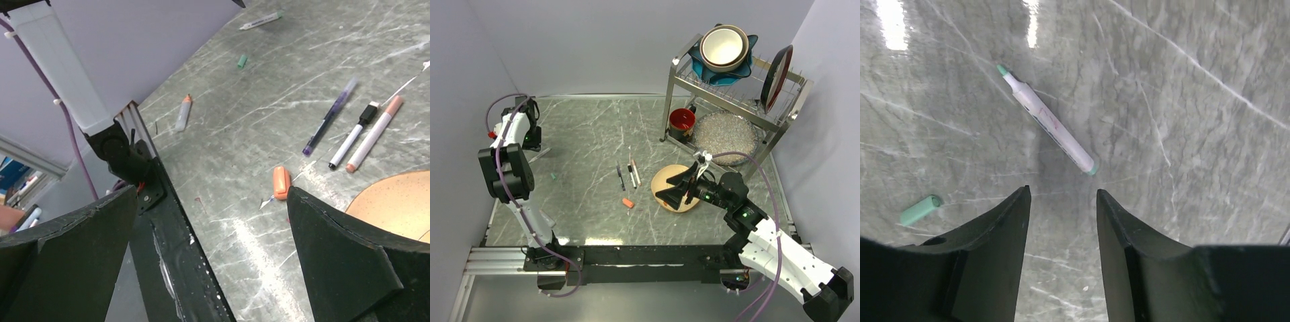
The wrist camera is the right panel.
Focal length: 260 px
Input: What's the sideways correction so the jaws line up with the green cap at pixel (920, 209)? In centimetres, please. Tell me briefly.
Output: Roughly 11.6 centimetres left.
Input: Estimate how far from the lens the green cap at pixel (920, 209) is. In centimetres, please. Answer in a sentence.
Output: The green cap at pixel (920, 209) sits about 20.8 centimetres away.
